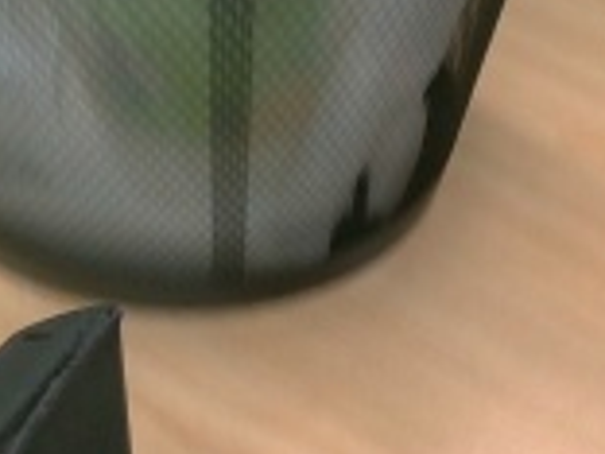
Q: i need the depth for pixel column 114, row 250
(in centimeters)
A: 23.6 cm
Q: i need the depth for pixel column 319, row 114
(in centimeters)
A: 21.6 cm
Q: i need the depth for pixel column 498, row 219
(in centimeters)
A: 28.9 cm
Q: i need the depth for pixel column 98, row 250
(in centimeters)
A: 23.7 cm
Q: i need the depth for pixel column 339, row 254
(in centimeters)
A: 25.6 cm
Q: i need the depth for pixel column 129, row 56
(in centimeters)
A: 19.9 cm
